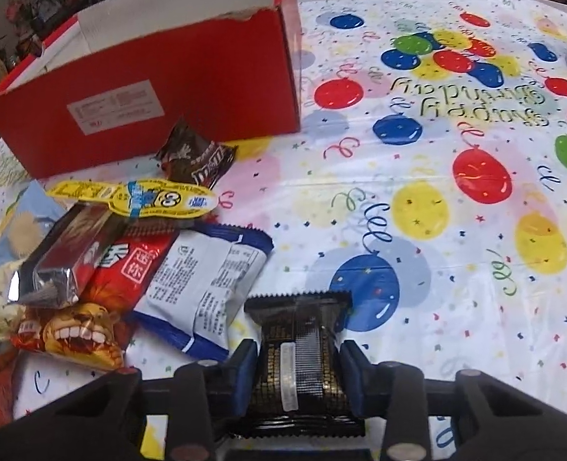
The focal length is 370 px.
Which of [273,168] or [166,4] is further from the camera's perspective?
[166,4]

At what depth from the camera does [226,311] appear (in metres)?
0.19

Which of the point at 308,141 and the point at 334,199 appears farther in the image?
the point at 308,141

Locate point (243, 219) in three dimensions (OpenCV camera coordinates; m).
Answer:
(-0.025, -0.007, 0.237)

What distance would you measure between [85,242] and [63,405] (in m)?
0.15

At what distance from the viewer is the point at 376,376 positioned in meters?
0.10

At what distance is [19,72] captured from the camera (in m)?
0.28

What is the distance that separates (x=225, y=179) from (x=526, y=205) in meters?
0.21

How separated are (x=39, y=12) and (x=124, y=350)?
3727 millimetres

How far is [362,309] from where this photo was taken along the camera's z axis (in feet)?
0.62

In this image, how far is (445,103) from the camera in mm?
282

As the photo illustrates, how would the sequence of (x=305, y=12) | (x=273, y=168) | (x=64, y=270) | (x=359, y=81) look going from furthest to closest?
1. (x=305, y=12)
2. (x=359, y=81)
3. (x=273, y=168)
4. (x=64, y=270)

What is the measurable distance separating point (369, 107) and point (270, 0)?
0.20 m

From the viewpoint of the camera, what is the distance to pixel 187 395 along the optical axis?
7.6cm

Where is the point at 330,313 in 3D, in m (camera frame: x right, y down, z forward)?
(0.020, 0.036, 0.156)

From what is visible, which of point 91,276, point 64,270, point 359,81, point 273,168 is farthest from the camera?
point 359,81

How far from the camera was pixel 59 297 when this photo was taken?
16.8cm

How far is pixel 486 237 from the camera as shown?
199mm

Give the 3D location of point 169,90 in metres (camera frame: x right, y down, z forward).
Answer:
(-0.083, -0.103, 0.248)

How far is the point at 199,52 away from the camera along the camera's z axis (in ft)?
0.73

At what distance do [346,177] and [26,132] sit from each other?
28.4cm

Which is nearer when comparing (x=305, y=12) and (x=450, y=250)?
(x=450, y=250)

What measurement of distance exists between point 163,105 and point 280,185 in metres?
0.11
